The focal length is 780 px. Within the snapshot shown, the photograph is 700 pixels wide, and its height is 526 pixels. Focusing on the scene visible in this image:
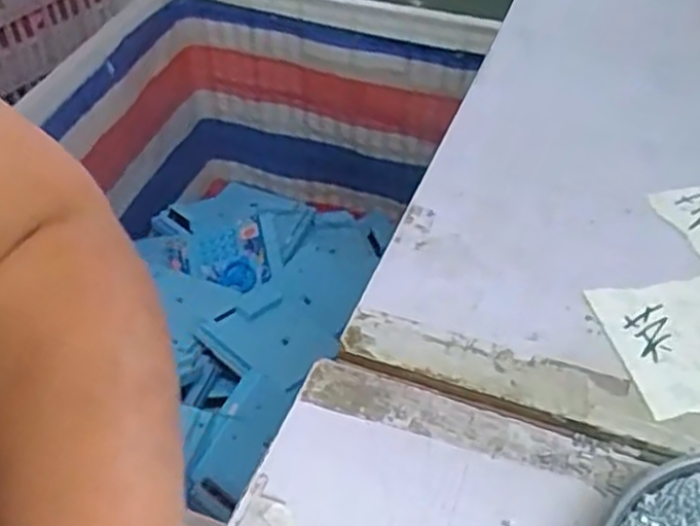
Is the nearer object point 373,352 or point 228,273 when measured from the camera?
point 373,352

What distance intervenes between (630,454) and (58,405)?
23.6 cm

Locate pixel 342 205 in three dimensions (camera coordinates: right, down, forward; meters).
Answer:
(-0.012, -0.101, 1.405)

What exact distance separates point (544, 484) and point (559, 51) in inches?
15.05

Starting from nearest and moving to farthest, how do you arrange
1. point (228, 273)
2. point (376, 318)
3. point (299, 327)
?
point (376, 318) → point (299, 327) → point (228, 273)

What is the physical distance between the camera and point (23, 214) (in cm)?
27.7

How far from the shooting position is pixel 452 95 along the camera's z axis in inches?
46.28

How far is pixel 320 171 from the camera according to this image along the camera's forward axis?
1379 millimetres

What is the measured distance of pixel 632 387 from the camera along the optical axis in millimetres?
352

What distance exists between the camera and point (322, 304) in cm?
103.8

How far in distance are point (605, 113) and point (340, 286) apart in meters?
0.587

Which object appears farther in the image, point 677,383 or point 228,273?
point 228,273

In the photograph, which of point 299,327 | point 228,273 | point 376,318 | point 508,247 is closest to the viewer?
point 376,318

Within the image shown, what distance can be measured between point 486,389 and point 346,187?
1042 mm

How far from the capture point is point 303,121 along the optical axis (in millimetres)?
1329

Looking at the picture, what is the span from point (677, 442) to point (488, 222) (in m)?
0.157

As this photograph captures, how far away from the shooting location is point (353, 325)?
1.249 ft

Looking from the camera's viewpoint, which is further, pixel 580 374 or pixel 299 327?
pixel 299 327

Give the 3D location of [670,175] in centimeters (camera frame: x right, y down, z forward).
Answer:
(19.3, -5.2, 47.3)

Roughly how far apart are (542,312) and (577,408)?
5.7cm

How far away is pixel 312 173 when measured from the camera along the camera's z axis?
1386 millimetres

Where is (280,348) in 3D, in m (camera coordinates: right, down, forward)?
(-0.086, 0.107, 0.965)

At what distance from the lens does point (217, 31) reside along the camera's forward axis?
1.249 metres
